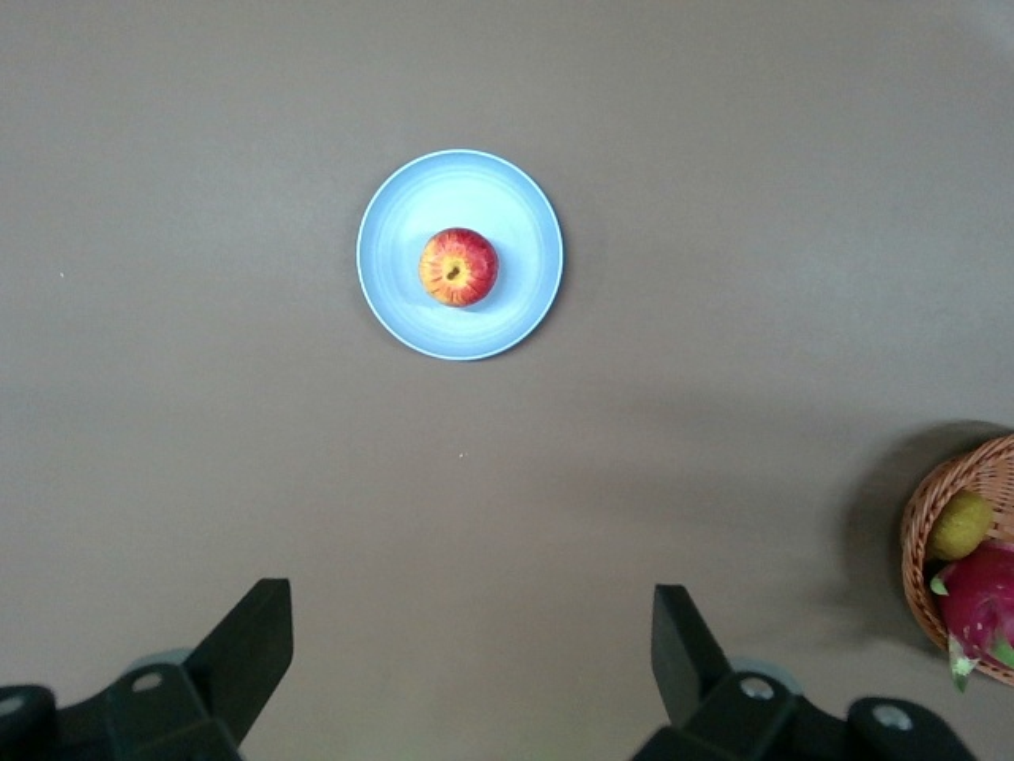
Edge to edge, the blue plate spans 0.20m.
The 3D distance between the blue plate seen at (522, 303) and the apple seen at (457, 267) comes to 0.08m.
